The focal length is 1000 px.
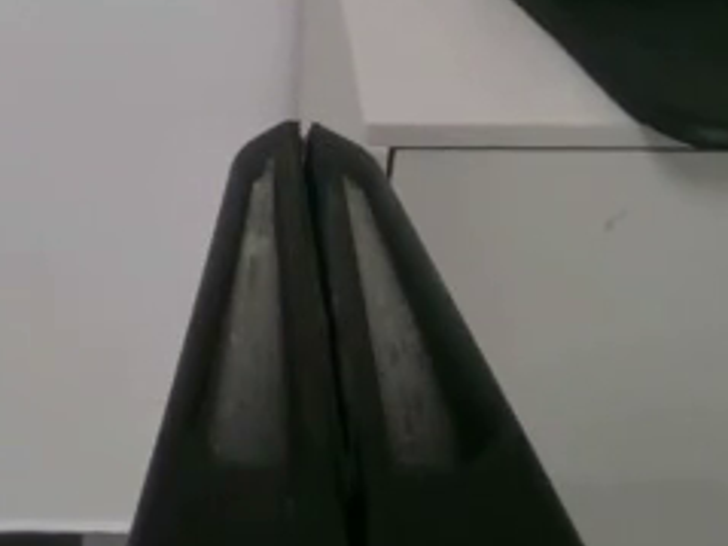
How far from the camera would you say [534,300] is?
34.8 centimetres

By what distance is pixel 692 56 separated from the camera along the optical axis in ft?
1.035

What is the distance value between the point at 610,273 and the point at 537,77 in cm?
7.2

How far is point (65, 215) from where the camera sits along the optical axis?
623 mm

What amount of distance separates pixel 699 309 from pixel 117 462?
0.564 m

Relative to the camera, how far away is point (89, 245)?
0.641 meters

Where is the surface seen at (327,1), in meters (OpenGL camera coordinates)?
(-0.015, 0.107, -0.387)

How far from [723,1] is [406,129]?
0.420 ft

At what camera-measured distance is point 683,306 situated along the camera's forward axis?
1.189 ft

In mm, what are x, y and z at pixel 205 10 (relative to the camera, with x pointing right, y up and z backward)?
(-89, 146, -539)

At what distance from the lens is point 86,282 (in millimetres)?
665

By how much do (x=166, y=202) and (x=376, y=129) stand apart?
14.15 inches

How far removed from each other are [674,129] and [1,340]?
0.536m

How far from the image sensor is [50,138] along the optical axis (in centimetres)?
58.2

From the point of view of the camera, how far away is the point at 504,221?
0.321m

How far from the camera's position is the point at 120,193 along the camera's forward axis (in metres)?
0.617

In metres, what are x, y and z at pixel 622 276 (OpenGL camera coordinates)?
(0.083, 0.000, -0.346)
